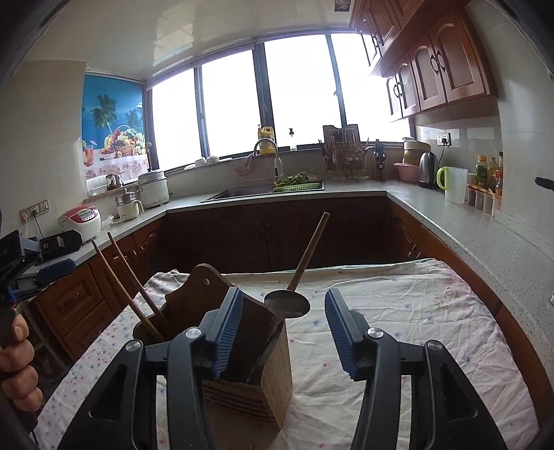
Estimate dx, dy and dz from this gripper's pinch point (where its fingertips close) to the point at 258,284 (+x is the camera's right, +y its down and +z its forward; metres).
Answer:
(-0.052, 0.068, 0.339)

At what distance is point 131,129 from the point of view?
158.5 cm

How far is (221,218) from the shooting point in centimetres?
129.8

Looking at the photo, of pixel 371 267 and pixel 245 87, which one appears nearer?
pixel 371 267

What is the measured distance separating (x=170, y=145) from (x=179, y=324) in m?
2.326

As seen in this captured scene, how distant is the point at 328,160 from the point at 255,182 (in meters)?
0.632

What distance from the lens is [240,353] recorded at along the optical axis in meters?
0.169

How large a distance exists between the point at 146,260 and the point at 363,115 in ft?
6.642

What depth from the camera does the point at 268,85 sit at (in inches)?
62.15

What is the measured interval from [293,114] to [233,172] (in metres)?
0.738

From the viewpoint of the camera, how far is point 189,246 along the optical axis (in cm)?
142.6

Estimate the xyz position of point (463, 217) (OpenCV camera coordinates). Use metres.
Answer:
(0.654, -0.073, 0.555)

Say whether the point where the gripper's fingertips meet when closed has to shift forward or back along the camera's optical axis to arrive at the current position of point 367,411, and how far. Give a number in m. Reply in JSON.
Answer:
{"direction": "back", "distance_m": 0.089}

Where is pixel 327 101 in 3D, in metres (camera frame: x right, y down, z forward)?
(0.398, -1.190, 1.564)

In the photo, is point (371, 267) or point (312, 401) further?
point (371, 267)

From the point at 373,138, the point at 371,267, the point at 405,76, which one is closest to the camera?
the point at 371,267

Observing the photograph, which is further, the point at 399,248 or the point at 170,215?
the point at 170,215

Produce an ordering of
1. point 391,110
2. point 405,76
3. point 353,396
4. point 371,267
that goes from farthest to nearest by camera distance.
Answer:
point 391,110, point 405,76, point 371,267, point 353,396

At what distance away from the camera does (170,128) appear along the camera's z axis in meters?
1.862

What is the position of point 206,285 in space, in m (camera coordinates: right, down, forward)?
(-0.070, 0.045, 0.189)

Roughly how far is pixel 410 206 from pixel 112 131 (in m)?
2.358

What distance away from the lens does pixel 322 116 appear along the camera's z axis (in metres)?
1.618

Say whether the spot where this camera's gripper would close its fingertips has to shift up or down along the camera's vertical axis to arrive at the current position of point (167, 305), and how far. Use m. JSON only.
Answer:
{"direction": "down", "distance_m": 0.041}

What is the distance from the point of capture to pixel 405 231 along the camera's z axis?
2.674ft

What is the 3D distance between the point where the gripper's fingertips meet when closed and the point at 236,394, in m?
0.106

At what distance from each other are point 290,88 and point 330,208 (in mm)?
1265

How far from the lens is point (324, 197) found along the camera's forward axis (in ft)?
3.724
